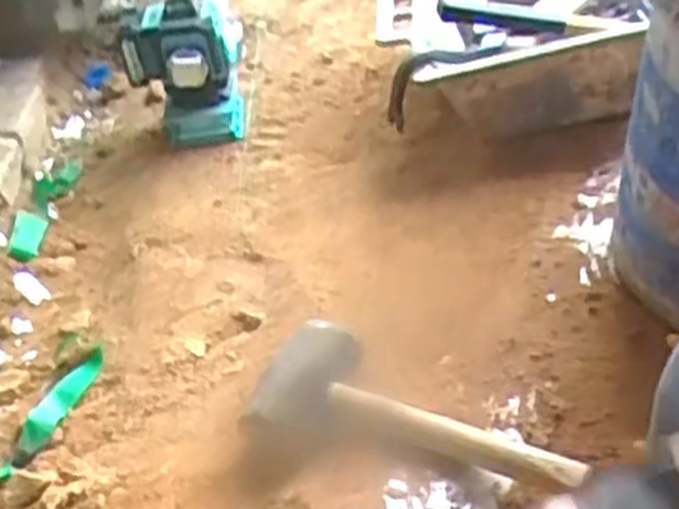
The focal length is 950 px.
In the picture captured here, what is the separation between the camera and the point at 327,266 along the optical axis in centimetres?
99.0

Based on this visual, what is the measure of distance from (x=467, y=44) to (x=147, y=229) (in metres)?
0.46

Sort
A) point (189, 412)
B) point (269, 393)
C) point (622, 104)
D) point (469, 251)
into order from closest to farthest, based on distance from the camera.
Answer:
point (269, 393)
point (189, 412)
point (469, 251)
point (622, 104)

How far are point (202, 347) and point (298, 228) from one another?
199 millimetres

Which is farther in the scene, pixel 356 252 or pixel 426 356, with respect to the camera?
pixel 356 252

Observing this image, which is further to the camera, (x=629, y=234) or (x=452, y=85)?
(x=452, y=85)

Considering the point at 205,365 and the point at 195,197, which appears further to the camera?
the point at 195,197

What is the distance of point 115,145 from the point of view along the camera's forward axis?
1275 mm

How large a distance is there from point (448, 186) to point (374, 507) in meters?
0.48

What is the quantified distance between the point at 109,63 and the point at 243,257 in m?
0.56

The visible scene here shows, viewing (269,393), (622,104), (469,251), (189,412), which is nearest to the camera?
(269,393)

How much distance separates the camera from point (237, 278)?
39.85 inches

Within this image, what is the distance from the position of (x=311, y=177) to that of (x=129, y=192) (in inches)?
8.92

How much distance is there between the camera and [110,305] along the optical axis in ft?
3.33

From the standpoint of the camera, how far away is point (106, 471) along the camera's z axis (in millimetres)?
819

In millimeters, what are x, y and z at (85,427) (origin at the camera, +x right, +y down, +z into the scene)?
(-238, 162, 880)

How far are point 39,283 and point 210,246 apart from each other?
204 millimetres

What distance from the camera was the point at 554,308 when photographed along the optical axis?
2.880 ft

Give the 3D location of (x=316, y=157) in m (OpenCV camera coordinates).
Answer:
(-0.028, -0.119, 1.176)

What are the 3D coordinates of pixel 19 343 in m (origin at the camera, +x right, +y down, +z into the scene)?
(-0.341, 0.095, 1.006)

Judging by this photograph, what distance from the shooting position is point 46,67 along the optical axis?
138.0 centimetres

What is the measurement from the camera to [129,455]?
830 mm

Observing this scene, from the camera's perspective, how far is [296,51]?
4.640 feet
